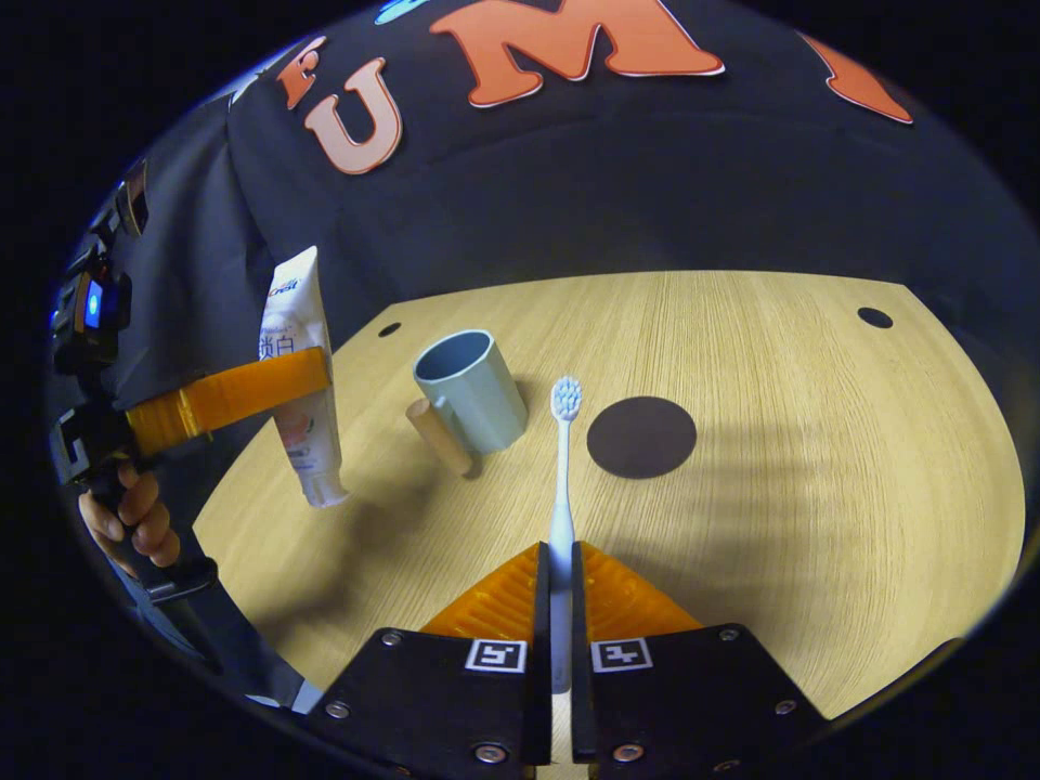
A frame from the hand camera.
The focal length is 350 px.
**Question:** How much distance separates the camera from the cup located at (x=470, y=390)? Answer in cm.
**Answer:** 25.3 centimeters

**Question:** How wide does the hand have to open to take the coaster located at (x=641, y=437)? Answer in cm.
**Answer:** 8.9 centimeters

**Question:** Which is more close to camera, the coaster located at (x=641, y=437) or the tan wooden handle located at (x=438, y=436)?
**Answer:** the tan wooden handle

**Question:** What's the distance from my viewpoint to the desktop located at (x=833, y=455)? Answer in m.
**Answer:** 0.201 meters

